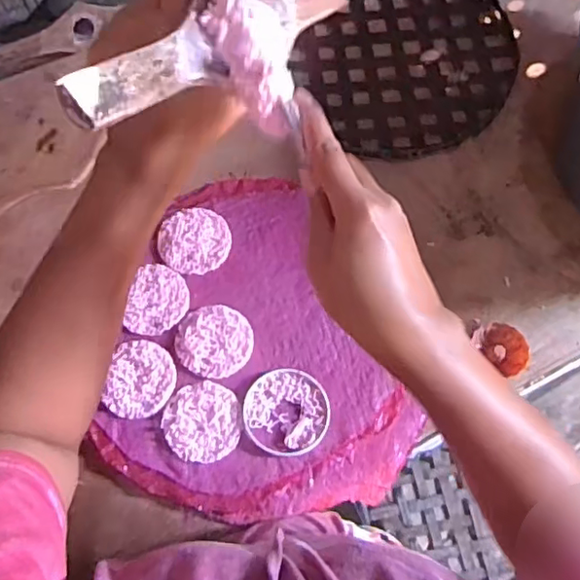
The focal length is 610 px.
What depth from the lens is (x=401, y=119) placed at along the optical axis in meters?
0.791

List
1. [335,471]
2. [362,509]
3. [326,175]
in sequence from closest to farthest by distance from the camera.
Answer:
[326,175] → [335,471] → [362,509]

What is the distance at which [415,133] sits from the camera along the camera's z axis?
78.0 centimetres

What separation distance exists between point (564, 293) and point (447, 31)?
40.5 cm

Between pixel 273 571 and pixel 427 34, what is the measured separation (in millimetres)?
748

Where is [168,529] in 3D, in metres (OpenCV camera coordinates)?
(-0.119, 0.235, 0.594)

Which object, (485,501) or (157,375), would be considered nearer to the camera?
(485,501)

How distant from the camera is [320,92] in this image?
80.5 cm

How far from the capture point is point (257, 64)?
0.330 m

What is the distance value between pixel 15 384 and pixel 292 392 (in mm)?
311

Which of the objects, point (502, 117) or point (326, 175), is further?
point (502, 117)

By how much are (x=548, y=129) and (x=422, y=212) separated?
21.7 cm

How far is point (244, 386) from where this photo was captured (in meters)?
0.636

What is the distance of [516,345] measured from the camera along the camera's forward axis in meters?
0.653

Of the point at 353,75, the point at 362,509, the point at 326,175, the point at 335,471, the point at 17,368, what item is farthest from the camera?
the point at 362,509

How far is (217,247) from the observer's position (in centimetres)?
69.8

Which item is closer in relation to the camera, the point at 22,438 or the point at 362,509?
the point at 22,438

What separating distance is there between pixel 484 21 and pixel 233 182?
0.433 m

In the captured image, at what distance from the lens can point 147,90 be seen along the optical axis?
0.303 m

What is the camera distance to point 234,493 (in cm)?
59.0

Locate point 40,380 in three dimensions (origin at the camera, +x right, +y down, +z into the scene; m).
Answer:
(-0.161, 0.059, 0.391)

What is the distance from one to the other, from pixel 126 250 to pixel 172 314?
10.78 inches

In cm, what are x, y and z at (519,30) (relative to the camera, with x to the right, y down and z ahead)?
(32.0, -36.2, 84.4)
